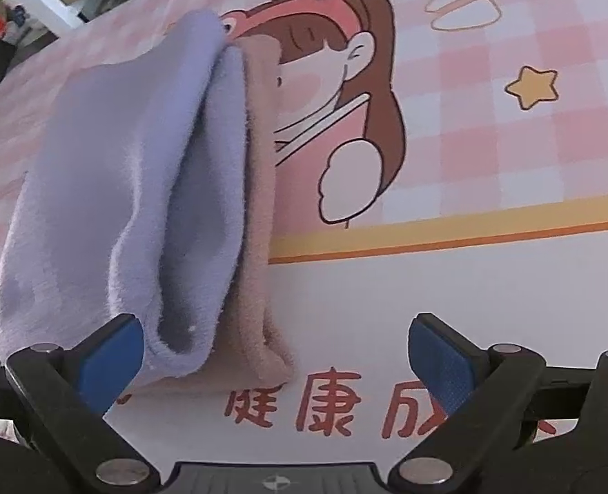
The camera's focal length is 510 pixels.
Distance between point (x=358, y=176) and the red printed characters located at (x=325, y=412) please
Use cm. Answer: Roughly 11.0 cm.
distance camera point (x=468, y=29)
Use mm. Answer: Roughly 245 mm.
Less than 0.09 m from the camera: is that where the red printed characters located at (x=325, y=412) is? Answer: Nope.
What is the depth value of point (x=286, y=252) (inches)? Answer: Roughly 9.6 in.
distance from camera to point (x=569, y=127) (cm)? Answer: Roughly 19.4 cm.
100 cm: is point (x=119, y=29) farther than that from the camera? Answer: Nope.
